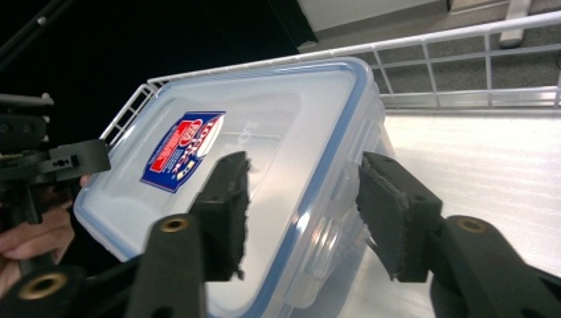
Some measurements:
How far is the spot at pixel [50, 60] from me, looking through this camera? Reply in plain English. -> The depth is 0.887 metres.
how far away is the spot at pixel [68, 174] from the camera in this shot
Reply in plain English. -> The spot at pixel [68, 174] sits about 0.201 metres away.
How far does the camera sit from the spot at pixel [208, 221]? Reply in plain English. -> That's 0.068 metres.
